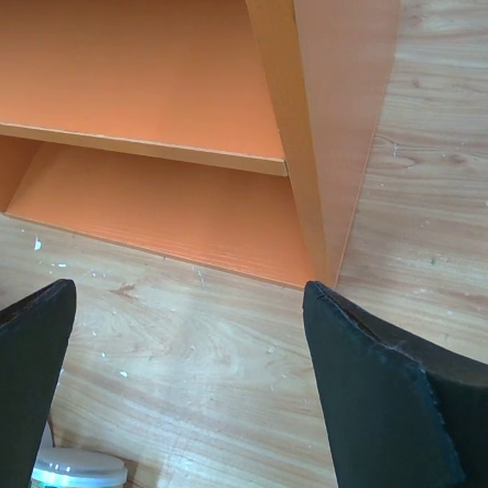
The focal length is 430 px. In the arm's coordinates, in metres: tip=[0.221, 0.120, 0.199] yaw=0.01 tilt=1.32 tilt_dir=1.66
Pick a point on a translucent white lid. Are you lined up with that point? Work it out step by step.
Translucent white lid: at (63, 467)
Going straight down, the gripper lands at: (272, 369)
Error right in the picture ≈ -0.128 m
Error up in the picture ≈ -0.064 m
Picture right, in the arm's axes = (cos(yaw), sin(yaw)) = (cos(0.01), sin(0.01)) = (1.000, 0.010)
Picture up, in the arm's axes = (-sin(yaw), cos(yaw)) = (-0.010, 1.000)
Move = error right * picture right + error up * picture up = -0.128 * (1.000, 0.010) + (-0.064) * (-0.010, 1.000) = (-0.127, -0.065) m
Target = tip + move = (0.221, 0.120) + (-0.127, -0.065) = (0.094, 0.055) m
Length of the move = sqrt((-0.127)^2 + (-0.065)^2) = 0.143 m
Lined up (within 0.02 m)? 0.143 >= 0.02, so no
